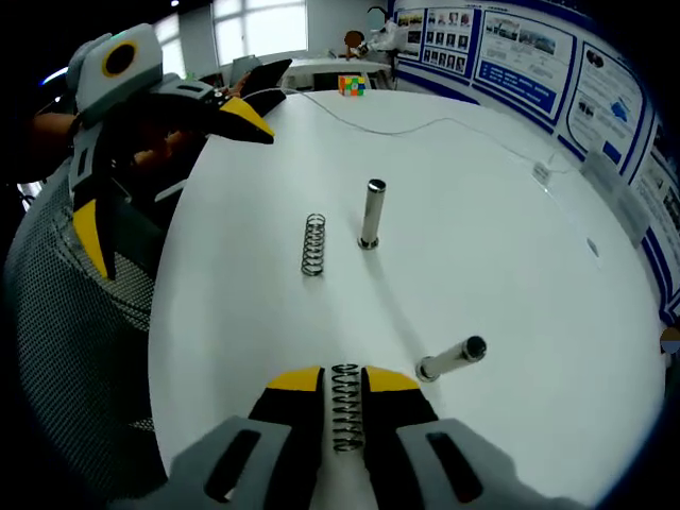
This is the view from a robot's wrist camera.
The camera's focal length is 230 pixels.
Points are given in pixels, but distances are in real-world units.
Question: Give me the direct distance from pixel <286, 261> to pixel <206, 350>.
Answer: 9.0 cm

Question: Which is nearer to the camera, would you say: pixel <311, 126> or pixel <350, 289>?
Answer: pixel <350, 289>

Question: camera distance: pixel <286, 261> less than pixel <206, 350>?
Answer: no

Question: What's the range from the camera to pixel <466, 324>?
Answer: 13.9 cm

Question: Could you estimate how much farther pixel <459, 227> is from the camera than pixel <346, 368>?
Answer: 7.1 cm

